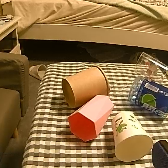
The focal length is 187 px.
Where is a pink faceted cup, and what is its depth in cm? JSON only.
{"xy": [90, 118], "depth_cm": 33.8}
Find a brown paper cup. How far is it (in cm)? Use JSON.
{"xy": [84, 87], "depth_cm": 41.1}
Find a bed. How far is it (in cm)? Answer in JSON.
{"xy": [112, 14], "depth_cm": 137.0}
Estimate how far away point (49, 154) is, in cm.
33.7
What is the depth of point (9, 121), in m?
0.783
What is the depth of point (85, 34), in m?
1.464
